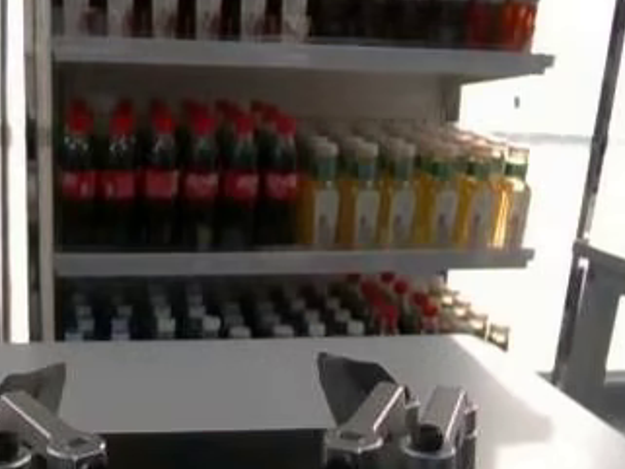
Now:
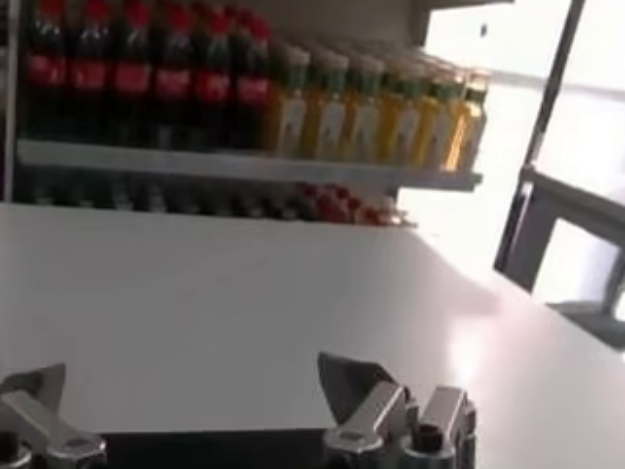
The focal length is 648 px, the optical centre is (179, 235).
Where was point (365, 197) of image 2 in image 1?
[412, 279]
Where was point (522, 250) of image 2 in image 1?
[588, 326]
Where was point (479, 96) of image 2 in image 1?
[520, 170]
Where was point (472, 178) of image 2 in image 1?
[523, 253]
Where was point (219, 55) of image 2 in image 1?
[246, 154]
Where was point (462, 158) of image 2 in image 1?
[510, 234]
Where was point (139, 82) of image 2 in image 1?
[168, 188]
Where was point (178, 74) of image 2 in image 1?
[206, 177]
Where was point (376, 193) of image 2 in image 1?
[424, 274]
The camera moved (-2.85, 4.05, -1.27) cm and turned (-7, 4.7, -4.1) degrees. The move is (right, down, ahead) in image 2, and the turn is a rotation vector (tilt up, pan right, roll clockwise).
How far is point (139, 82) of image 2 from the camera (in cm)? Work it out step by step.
In image 1: (168, 188)
Lens distortion: small
With the camera's turn undone = (168, 188) rotated by (7, -4.7, 4.1) degrees = (120, 104)
Disparity in y = 104 - 82 = 22 px
Pixels from centre = 104 - 235 = -131 px
Depth = (focal length × move down - pixels from centre × move ahead) / disparity = (648 × 4.05 - (-131) × (-1.27)) / 22 = (2624.4 - 166.37) / 22 = 2458.03 / 22 = 111.7 cm
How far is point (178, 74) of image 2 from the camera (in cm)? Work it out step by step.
In image 1: (206, 177)
Lens distortion: small
With the camera's turn undone = (206, 177) rotated by (7, -4.7, 4.1) degrees = (160, 96)
Disparity in y = 96 - 74 = 22 px
Pixels from centre = 96 - 235 = -139 px
Depth = (focal length × move down - pixels from centre × move ahead) / disparity = (648 × 4.05 - (-139) × (-1.27)) / 22 = (2624.4 - 176.53) / 22 = 2447.87 / 22 = 111.3 cm
